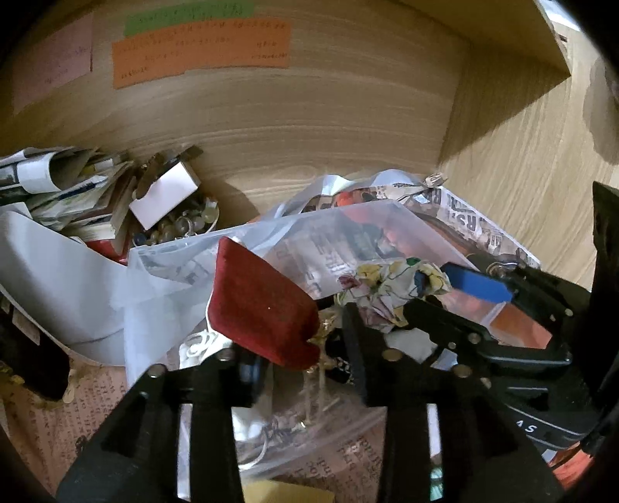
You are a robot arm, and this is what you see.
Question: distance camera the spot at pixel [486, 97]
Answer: 252 mm or so.

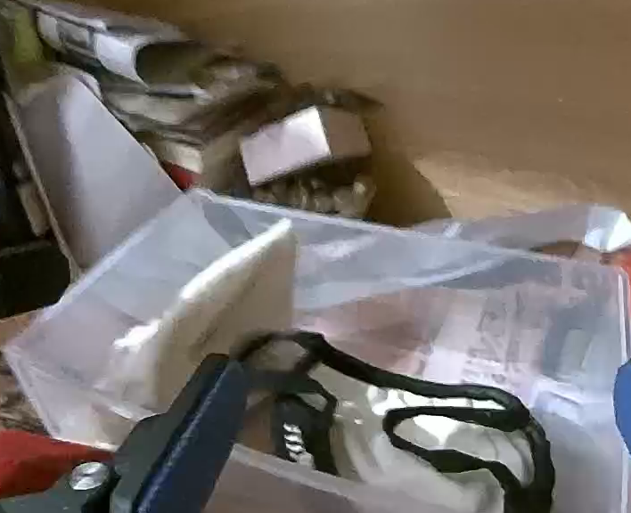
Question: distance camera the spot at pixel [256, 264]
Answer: 273 mm or so.

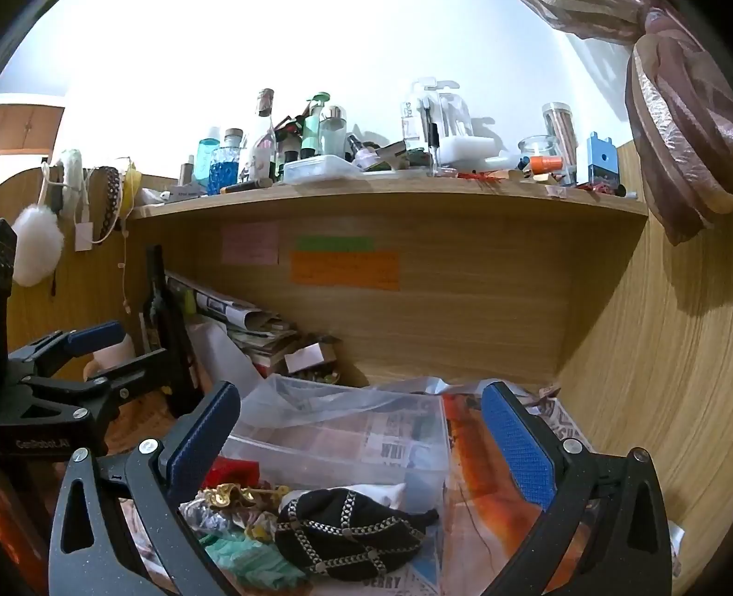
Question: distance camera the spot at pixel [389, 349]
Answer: 521 mm or so.

